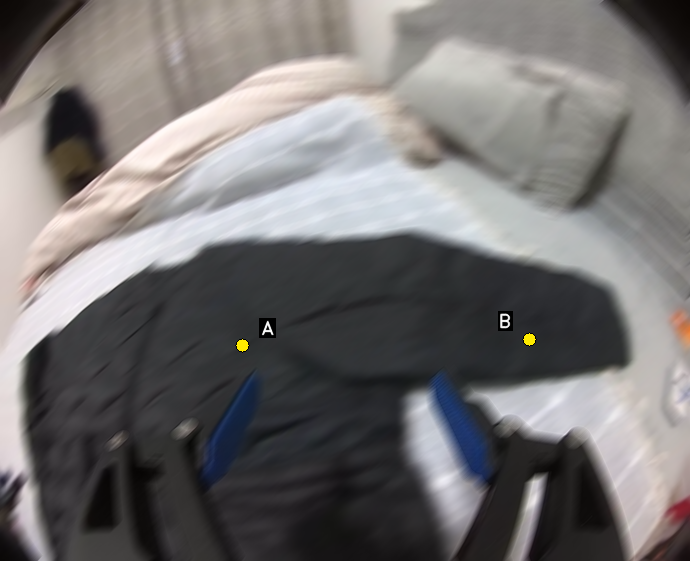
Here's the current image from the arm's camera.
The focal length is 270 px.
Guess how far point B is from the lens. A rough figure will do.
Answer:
about 21 centimeters
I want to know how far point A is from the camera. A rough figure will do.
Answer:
about 25 centimeters
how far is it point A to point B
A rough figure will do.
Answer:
about 28 centimeters
